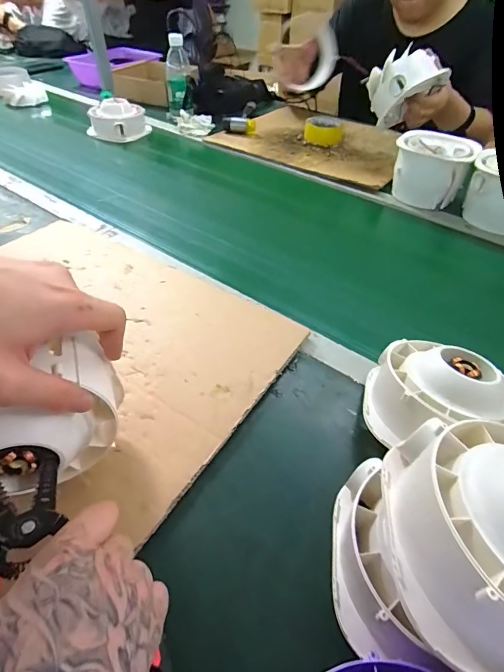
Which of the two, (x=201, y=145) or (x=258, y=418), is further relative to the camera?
(x=201, y=145)

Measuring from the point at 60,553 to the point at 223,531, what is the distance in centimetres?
13.2

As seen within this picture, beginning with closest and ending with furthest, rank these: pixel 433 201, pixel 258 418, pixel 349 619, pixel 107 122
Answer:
pixel 349 619
pixel 258 418
pixel 433 201
pixel 107 122

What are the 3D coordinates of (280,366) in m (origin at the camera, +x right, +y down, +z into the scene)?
(0.031, 0.033, 0.413)

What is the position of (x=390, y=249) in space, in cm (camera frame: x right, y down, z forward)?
(22.8, -14.3, 62.8)

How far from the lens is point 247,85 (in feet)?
3.77

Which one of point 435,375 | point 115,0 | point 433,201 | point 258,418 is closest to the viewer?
point 435,375

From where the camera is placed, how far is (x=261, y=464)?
13.63 inches

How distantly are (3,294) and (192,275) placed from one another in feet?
1.11

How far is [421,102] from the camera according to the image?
0.80m

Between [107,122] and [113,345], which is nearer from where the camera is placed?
[113,345]

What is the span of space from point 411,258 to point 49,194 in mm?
651

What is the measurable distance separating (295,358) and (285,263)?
0.22 metres

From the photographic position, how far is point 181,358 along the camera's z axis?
0.42m

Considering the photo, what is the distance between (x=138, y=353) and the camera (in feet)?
1.39

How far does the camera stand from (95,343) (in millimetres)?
293

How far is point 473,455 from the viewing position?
0.759 feet

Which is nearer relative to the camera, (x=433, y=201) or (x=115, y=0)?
(x=433, y=201)

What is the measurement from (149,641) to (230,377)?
230 mm

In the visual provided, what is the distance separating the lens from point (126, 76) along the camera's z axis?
1.16 metres

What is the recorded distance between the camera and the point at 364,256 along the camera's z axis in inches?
24.06

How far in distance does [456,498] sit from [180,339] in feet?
1.03

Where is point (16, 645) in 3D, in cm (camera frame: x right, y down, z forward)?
(-11.0, 14.4, 17.7)
